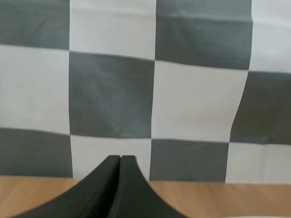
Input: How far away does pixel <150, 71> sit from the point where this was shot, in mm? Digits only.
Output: 414
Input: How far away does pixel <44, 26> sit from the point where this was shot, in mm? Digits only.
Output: 391
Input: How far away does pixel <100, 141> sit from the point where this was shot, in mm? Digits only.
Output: 447
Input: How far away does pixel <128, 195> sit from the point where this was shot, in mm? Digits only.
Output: 77
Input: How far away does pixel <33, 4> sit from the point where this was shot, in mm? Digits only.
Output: 381
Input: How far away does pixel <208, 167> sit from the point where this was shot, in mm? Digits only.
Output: 468
